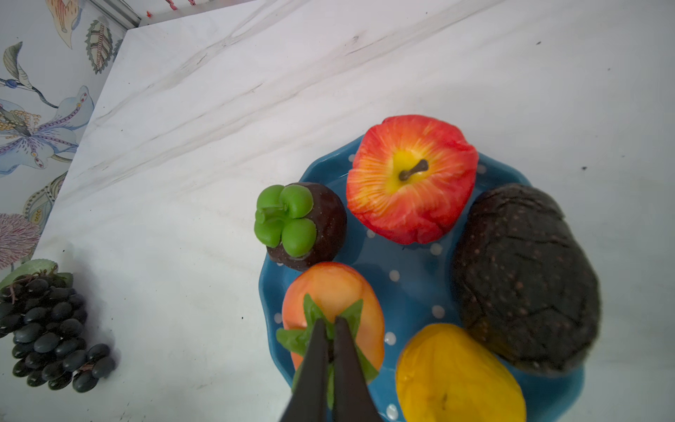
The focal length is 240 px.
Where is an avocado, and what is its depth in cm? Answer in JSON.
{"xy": [526, 277], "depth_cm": 9.5}
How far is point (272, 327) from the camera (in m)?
0.18
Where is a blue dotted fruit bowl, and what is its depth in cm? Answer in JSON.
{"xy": [412, 292], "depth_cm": 16.0}
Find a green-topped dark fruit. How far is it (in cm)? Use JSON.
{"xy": [299, 223], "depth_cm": 14.0}
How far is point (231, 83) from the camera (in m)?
0.30
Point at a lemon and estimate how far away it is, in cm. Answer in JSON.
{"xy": [456, 376], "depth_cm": 10.5}
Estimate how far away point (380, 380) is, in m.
0.16
